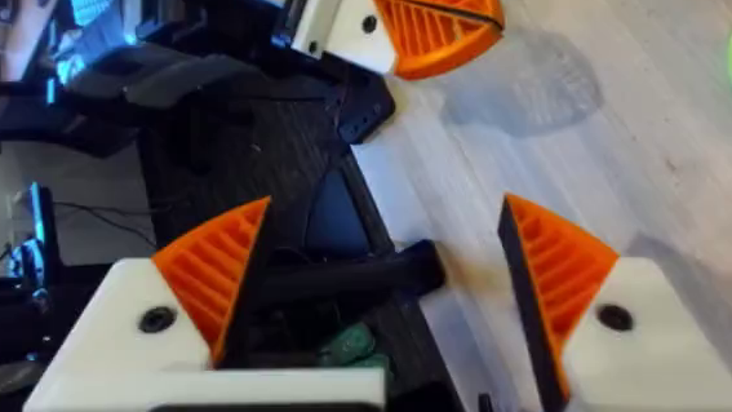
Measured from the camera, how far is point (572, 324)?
0.374 feet

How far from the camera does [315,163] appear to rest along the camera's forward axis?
69.74 inches

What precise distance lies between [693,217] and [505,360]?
0.180 m

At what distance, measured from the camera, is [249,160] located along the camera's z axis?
6.650 ft

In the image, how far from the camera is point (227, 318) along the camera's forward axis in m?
0.122

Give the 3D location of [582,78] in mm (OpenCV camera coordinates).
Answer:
(167, -98, 356)

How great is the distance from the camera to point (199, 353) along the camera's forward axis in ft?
0.348

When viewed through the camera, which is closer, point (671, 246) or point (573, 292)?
point (573, 292)

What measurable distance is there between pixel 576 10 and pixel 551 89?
62mm

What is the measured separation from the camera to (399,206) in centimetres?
46.7

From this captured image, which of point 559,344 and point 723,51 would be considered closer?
point 559,344

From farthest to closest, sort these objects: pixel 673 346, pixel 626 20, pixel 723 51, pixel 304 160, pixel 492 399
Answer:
pixel 304 160, pixel 492 399, pixel 626 20, pixel 723 51, pixel 673 346

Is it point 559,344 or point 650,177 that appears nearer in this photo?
point 559,344

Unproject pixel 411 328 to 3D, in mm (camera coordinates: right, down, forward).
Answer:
(142, 385, 1490)

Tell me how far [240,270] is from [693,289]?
307mm

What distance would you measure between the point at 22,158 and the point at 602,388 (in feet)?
8.059

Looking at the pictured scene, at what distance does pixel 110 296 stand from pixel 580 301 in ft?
0.393

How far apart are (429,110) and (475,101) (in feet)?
0.161

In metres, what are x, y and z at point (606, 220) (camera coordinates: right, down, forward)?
(0.177, 0.010, 0.344)

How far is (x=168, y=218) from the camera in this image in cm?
243.0

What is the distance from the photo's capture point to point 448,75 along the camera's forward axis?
0.434 m

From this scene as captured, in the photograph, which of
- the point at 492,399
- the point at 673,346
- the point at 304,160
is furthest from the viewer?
the point at 304,160

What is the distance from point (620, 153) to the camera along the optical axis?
33.8cm
